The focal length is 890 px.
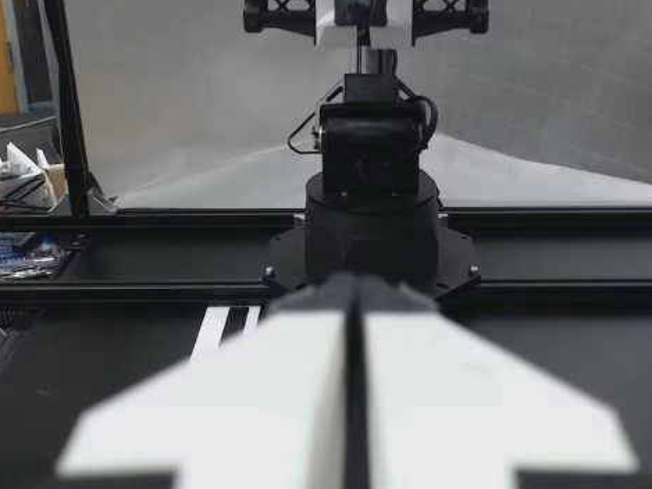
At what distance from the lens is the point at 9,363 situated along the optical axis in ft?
2.277

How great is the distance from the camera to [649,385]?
2.112ft

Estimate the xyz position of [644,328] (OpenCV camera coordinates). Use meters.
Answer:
(0.259, 0.068, 0.713)

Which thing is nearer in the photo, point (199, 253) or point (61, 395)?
point (61, 395)

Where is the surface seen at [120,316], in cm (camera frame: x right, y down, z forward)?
(-17.4, 6.1, 75.4)

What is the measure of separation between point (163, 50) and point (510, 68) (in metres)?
0.398

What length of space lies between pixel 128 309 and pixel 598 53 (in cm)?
59.7

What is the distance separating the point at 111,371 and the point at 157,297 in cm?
10.7

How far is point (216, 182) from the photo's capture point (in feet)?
3.334

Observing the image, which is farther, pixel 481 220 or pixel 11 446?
pixel 481 220

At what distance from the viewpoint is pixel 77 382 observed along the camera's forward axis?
0.667 m

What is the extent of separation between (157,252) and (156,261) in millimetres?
21

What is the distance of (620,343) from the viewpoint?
695mm

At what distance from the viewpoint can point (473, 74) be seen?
3.442 ft

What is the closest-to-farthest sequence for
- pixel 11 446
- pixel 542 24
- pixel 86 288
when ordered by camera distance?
1. pixel 11 446
2. pixel 86 288
3. pixel 542 24

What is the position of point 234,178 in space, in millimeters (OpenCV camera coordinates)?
(-106, -76, 1027)

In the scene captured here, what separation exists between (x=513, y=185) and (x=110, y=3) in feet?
1.594

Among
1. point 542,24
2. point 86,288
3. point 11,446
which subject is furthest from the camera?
point 542,24

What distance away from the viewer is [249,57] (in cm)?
100.7

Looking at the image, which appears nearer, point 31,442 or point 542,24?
point 31,442

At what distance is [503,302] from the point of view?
75.6 centimetres

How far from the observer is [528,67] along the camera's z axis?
3.370 feet

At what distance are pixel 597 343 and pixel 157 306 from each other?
0.367 m
